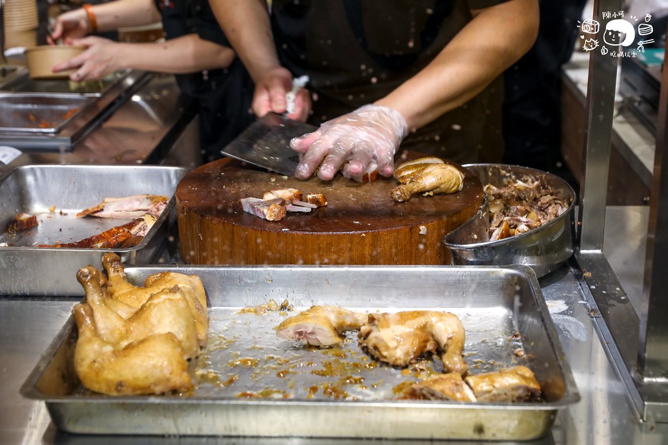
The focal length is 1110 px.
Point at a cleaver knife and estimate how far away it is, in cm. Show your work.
Pixel: (269, 143)
Opposite edges: (220, 152), (316, 129)
Span in the image = √((316 - 220)² + (152 - 129)²) = 99 px
Physical span ≈ 14.2 cm
Depth = focal length · physical span / span in the image = 1110 · 14.2 / 99 = 159.2 cm
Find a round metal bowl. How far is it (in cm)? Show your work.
Pixel: (520, 245)
Opposite edges: (443, 239), (574, 221)
Span in the image = √((574 - 443)² + (239 - 221)²) = 132 px
Physical span ≈ 16.7 cm
Depth = focal length · physical span / span in the image = 1110 · 16.7 / 132 = 140.4 cm
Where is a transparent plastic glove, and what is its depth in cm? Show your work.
Pixel: (353, 144)
Opposite edges: (298, 165), (408, 126)
Span in the image = √((408 - 298)² + (165 - 126)²) = 117 px
Physical span ≈ 16.2 cm
Depth = focal length · physical span / span in the image = 1110 · 16.2 / 117 = 153.7 cm
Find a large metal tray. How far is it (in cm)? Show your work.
Pixel: (326, 414)
Opposite edges: (21, 389), (558, 341)
Span in the image = √((558 - 21)² + (389 - 341)²) = 539 px
Physical span ≈ 59.0 cm
Depth = focal length · physical span / span in the image = 1110 · 59.0 / 539 = 121.5 cm
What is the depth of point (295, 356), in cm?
125.6
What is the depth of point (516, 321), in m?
1.323
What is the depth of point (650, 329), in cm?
119.0
